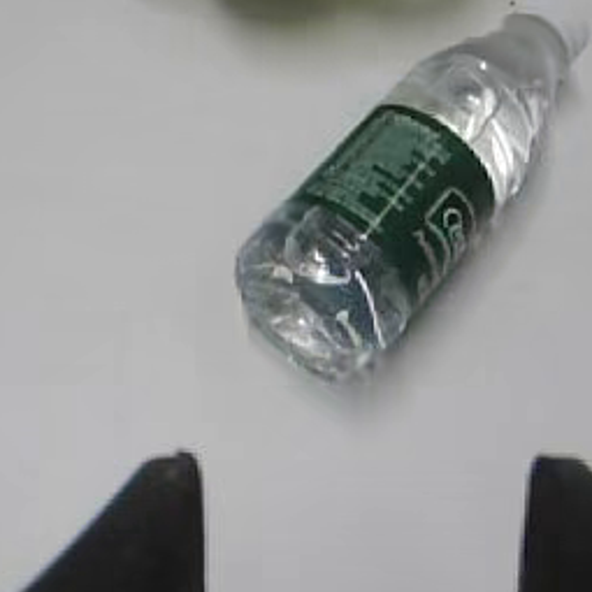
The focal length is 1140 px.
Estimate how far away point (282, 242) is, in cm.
36.3
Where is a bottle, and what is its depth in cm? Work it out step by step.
Position in the image: (354, 251)
Edge pixels: (362, 120), (479, 233)
Size in the image = √((479 - 362)² + (233 - 120)²) = 163 px
Actual size ≈ 5.6 cm
Distance = focal length · actual size / size in the image = 1140 · 5.6 / 163 = 39.2 cm
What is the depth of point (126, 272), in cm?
41.3
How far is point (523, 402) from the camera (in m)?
0.397
